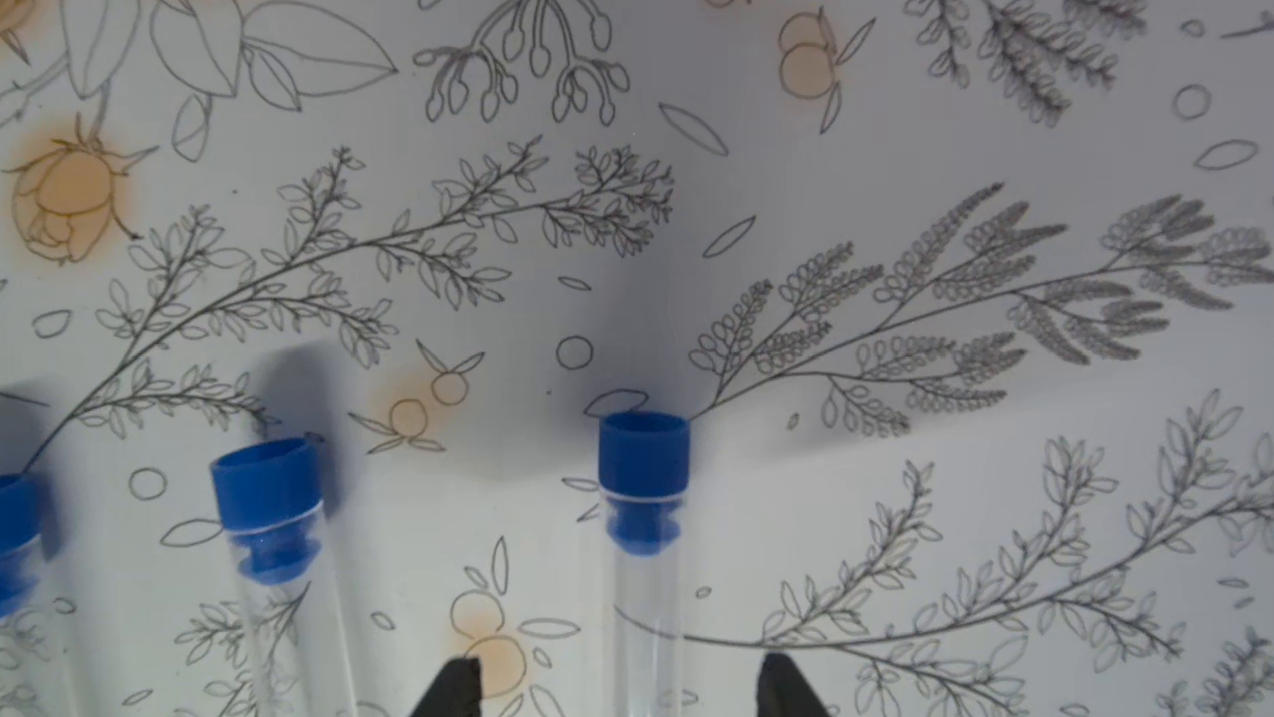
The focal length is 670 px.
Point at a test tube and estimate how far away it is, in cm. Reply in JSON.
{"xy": [262, 478], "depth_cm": 10.7}
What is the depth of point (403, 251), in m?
0.118
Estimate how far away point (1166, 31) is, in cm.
11.9
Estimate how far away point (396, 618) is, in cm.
12.4
